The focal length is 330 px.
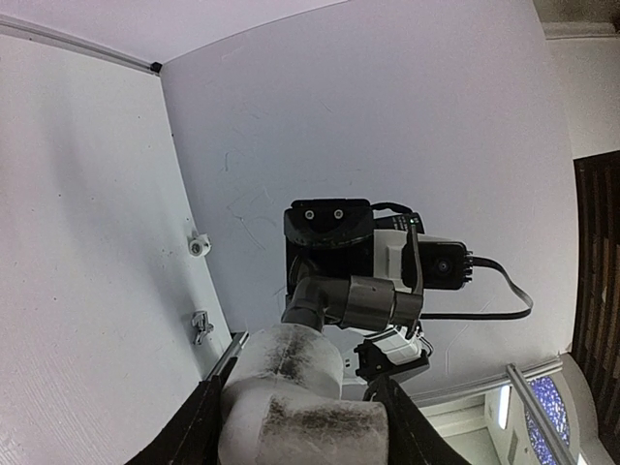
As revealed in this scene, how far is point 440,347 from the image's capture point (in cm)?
77.1

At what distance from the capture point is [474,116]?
646 millimetres

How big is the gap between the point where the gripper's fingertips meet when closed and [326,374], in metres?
0.010

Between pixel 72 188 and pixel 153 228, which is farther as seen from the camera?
pixel 153 228

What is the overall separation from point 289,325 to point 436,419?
6.516m

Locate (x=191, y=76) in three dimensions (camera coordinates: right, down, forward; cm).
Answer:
(-27.7, -37.7, 73.6)

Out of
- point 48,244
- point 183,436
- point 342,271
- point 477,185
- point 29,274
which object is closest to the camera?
point 183,436

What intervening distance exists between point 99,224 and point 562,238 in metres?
1.005

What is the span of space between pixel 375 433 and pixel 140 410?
1.758ft

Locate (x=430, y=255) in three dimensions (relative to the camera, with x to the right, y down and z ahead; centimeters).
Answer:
(9.9, 2.2, 24.0)

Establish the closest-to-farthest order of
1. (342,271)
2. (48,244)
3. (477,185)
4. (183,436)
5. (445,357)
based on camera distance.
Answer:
(183,436) < (342,271) < (48,244) < (477,185) < (445,357)

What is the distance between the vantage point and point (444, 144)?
67.4cm

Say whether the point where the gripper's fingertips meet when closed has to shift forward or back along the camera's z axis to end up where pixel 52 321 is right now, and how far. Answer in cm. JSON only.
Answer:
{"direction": "forward", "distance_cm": 24.3}

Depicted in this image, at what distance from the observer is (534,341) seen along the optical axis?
0.722 meters

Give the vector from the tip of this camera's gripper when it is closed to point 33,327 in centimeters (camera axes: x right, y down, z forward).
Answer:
(-33.6, 7.5, 21.0)

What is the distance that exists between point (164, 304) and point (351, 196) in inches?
18.18

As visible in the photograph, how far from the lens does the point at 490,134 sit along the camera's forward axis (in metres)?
0.646

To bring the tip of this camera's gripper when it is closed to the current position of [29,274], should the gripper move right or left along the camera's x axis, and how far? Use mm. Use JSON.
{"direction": "left", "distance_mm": 347}

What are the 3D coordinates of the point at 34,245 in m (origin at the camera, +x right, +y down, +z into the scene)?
(-0.351, 0.025, 0.334)

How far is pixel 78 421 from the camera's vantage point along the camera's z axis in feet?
1.055

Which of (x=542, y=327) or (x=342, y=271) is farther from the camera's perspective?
(x=542, y=327)

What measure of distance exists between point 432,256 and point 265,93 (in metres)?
0.614

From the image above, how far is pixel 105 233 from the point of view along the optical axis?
1.563ft

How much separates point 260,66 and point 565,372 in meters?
3.120

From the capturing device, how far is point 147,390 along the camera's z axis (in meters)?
0.477

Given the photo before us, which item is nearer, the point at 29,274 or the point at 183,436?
the point at 183,436

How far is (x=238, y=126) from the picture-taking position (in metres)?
0.746
